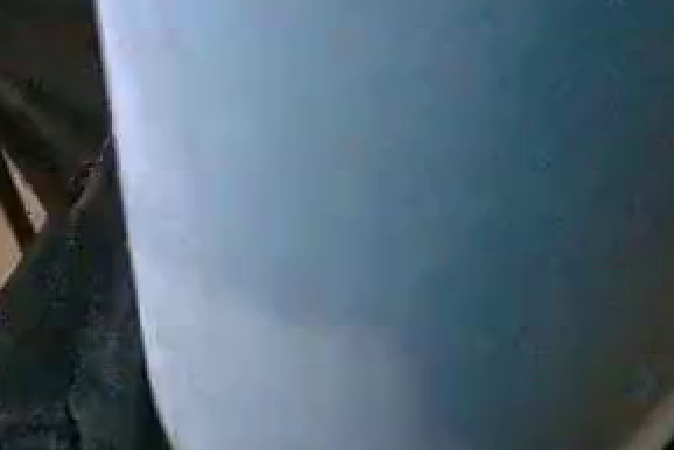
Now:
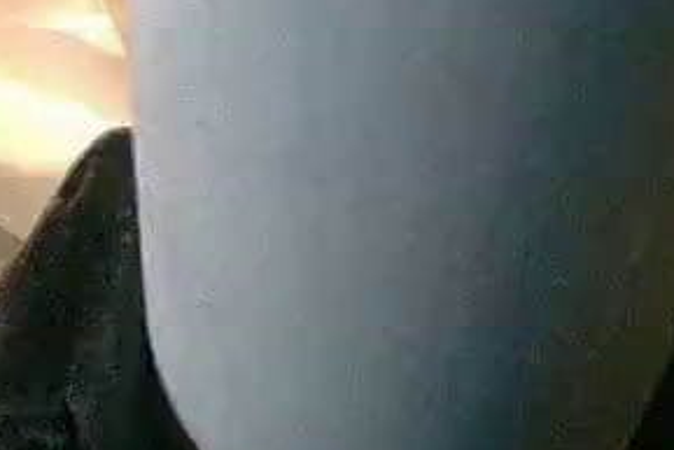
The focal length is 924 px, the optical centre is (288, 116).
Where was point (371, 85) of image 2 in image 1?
out of view
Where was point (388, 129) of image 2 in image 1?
out of view
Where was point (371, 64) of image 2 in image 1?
out of view
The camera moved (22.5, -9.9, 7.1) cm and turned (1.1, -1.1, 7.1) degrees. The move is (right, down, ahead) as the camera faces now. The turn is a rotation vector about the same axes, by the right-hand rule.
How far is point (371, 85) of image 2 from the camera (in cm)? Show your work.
Match in image 1: out of view, so can't triangulate
Estimated depth ~ 4.9 cm
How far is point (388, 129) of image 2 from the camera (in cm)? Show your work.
Match in image 1: out of view, so can't triangulate
Estimated depth ~ 5.0 cm
